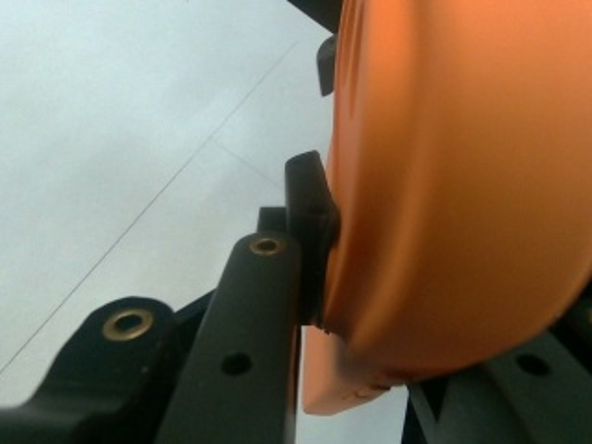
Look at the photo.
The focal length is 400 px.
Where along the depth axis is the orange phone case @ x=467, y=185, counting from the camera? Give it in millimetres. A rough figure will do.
About 44 mm.
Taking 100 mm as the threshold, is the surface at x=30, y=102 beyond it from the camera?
Yes.
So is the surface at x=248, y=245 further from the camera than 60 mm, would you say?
Yes.
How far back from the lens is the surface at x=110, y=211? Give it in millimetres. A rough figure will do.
About 227 mm.
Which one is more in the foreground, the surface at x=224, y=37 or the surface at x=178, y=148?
The surface at x=178, y=148.
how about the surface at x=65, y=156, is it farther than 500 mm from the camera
No.
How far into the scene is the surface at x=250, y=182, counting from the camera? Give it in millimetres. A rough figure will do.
About 286 mm.
